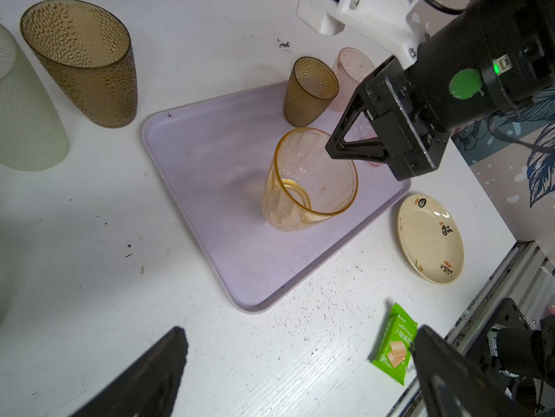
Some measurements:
Were the brown dimpled translucent plastic tumbler at pixel (77, 38) exchanged with an item placed at the very middle of the picture, in which direction, right or left, would the item be carried?
Left
Would a leftward sideways sweep of the gripper, in the camera's view, be the direction that could clip the brown dimpled translucent plastic tumbler at pixel (77, 38)?
Yes
